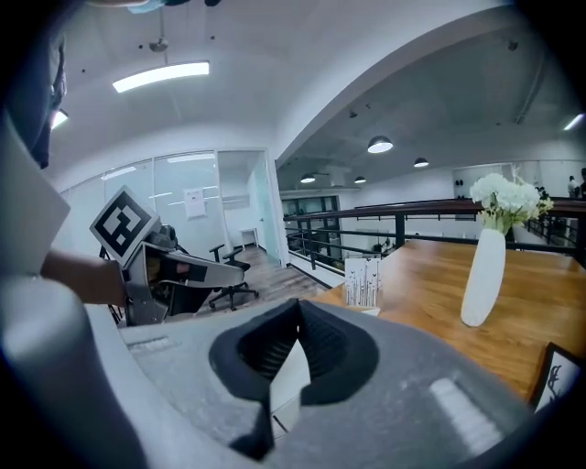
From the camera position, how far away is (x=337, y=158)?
4.811 m

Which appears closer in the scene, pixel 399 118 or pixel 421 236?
pixel 421 236

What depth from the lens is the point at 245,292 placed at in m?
1.858

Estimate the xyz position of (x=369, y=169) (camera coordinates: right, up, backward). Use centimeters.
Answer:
(322.2, 266.7, -539.1)

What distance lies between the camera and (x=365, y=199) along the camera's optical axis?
6162 mm

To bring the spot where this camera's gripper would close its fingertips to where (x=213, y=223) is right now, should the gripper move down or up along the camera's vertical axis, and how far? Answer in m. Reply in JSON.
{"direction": "up", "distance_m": 0.166}

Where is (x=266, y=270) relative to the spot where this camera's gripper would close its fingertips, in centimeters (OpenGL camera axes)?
(-59.0, -76.9, -263.6)

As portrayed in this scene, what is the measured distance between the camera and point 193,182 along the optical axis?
6.427ft

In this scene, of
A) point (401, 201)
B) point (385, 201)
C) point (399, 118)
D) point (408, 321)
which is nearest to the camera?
point (408, 321)

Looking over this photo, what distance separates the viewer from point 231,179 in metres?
3.382

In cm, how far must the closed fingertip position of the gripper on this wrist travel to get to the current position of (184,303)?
16.7

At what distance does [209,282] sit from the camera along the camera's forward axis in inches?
5.86

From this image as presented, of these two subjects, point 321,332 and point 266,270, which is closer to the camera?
point 321,332

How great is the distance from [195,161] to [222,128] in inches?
31.48

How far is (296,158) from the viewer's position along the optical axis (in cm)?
454.4

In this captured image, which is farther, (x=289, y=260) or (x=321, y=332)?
(x=289, y=260)

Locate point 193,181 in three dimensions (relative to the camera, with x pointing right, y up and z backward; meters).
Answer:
(-1.729, 0.824, -1.959)

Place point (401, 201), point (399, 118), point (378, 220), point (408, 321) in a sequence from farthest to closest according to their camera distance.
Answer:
point (378, 220)
point (401, 201)
point (399, 118)
point (408, 321)

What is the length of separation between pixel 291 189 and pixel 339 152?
214.8 cm

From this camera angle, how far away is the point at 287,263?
2774 mm

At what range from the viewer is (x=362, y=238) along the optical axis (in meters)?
5.751

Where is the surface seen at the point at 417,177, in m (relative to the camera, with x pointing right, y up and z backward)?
(4.548, 2.007, -4.037)

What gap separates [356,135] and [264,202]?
3220 millimetres

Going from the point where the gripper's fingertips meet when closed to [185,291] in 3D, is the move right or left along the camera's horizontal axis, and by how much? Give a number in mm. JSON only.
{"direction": "left", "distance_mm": 145}

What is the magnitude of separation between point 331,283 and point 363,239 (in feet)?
15.469

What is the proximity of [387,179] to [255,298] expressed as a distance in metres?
6.327

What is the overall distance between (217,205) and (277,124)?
1953 mm
